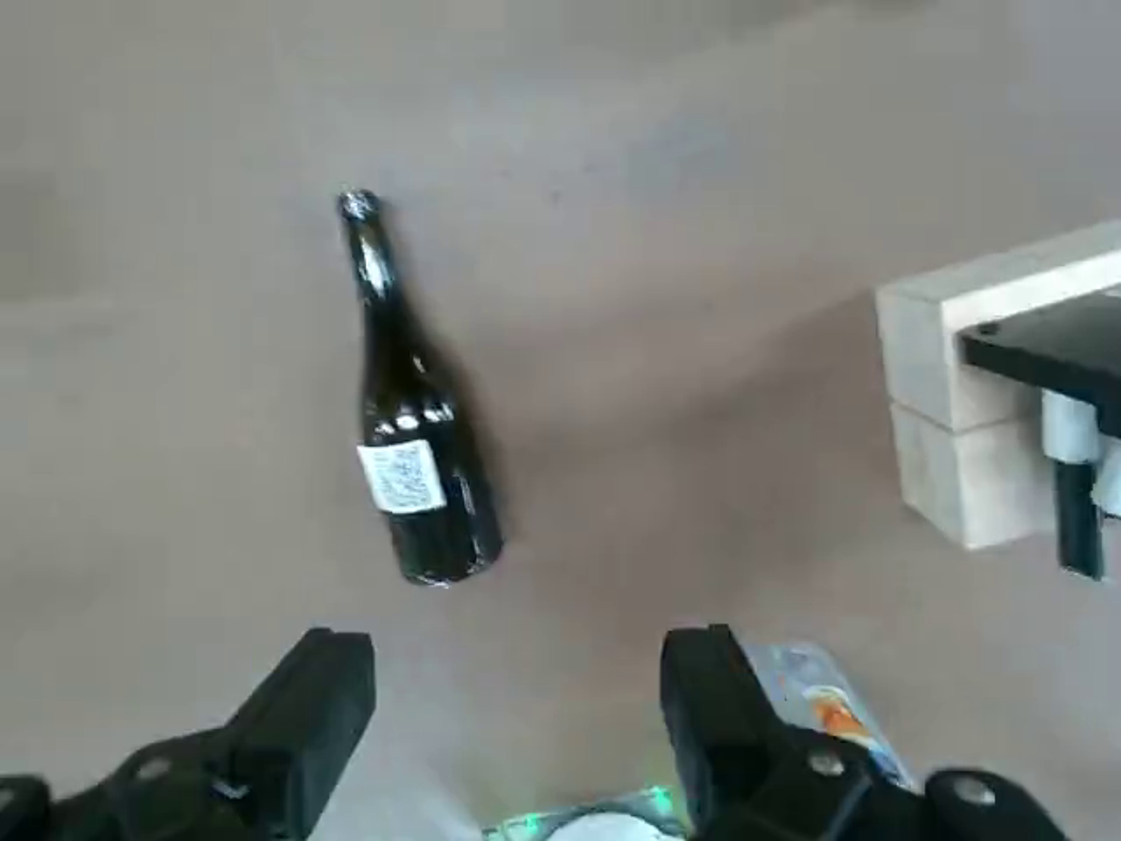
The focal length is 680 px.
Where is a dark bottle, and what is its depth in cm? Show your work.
Location: (435, 528)
Edge pixels: (339, 197), (461, 581)
Size in the image = sqrt((461 - 339)^2 + (581 - 197)^2) = 403 px
True size ≈ 29.7 cm
Depth = focal length * true size / size in the image = 680 * 29.7 / 403 = 50.1 cm
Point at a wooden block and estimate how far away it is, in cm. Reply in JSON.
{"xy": [1004, 430], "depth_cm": 48.8}
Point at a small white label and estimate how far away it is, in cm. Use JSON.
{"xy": [403, 477], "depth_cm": 49.0}
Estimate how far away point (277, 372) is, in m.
0.548
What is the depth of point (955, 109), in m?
0.516
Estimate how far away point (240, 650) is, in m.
0.621
